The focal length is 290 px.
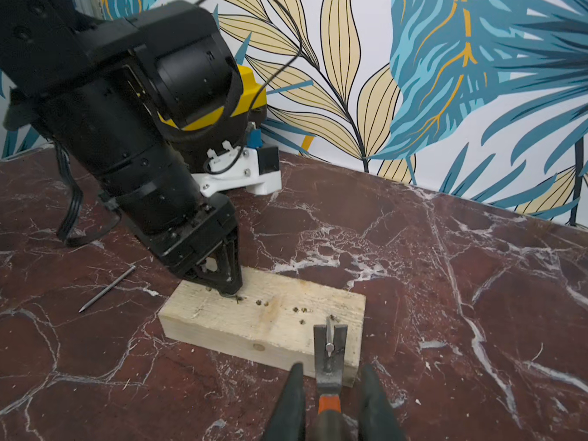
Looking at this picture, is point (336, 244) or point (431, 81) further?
point (431, 81)

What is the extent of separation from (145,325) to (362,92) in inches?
20.19

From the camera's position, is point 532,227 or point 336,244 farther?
point 532,227

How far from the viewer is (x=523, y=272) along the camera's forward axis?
0.415 m

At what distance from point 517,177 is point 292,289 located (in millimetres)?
518

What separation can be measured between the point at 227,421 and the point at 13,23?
290mm

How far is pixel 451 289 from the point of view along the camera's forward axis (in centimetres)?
38.8

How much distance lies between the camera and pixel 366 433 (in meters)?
0.061

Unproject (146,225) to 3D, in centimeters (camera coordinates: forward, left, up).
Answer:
(24.3, 11.1, -0.3)

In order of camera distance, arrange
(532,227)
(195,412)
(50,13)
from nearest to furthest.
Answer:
(50,13), (195,412), (532,227)

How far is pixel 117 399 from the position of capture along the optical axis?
0.290 meters

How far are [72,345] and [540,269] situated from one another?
61.5 cm

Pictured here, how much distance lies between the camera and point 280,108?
661 millimetres

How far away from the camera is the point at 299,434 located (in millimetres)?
63

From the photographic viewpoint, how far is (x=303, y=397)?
0.075m

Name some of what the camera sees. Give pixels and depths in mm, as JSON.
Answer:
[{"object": "wooden block", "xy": [262, 320], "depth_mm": 302}, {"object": "loose nail", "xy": [107, 289], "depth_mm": 376}]

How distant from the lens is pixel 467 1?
43.8 centimetres

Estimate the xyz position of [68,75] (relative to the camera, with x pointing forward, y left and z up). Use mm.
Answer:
(175, 122, 74)
